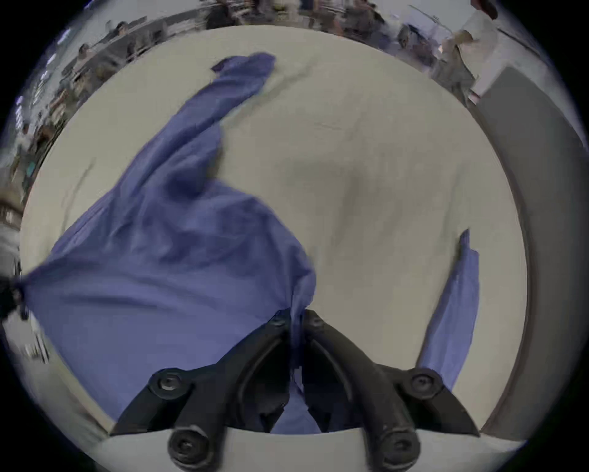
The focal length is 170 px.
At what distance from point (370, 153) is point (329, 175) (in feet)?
0.220

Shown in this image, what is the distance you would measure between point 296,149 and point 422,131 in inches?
9.74

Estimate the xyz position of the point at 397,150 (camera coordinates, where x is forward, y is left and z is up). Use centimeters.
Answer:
(18.1, -13.3, 10.9)

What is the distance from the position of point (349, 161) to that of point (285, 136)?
0.235 feet

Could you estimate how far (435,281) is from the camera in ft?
0.461

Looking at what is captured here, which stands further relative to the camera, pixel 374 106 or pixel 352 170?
pixel 374 106

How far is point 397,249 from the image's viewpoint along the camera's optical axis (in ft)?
0.471

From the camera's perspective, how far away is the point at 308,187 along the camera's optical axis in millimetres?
163

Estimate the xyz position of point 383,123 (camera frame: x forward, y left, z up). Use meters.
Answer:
(0.195, -0.128, 0.161)

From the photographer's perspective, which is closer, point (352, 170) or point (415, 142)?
point (352, 170)

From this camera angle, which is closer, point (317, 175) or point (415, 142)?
point (317, 175)

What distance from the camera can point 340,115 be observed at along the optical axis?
0.185 metres

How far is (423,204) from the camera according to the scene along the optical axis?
6.43 inches

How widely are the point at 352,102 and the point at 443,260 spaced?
246 millimetres

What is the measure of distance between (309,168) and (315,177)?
14 millimetres

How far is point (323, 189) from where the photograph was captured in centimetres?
15.0

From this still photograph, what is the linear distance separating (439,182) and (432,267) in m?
0.130

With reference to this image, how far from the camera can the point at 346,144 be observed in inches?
6.66

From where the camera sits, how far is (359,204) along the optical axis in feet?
0.492

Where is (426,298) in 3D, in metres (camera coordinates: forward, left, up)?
(0.143, -0.141, -0.066)

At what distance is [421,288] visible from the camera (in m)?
0.144
